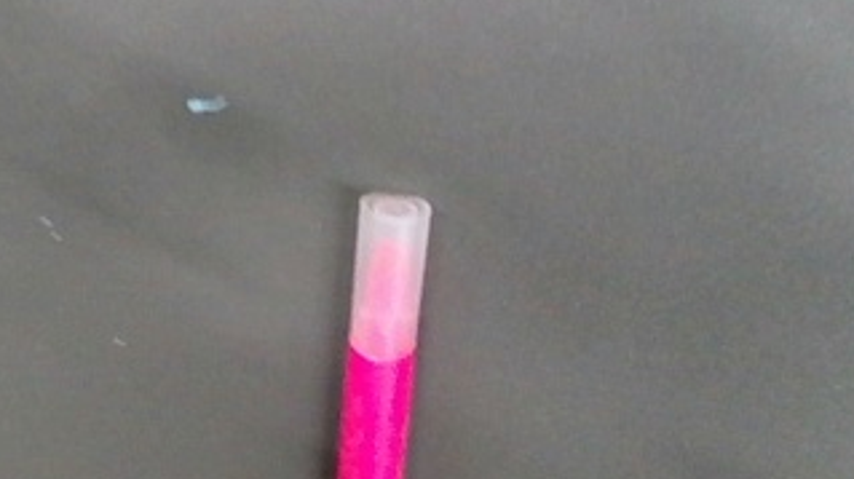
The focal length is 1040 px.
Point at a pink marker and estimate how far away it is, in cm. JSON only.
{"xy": [392, 220], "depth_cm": 22.7}
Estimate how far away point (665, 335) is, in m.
0.23
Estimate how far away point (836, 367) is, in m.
0.23
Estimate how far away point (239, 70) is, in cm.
22.4
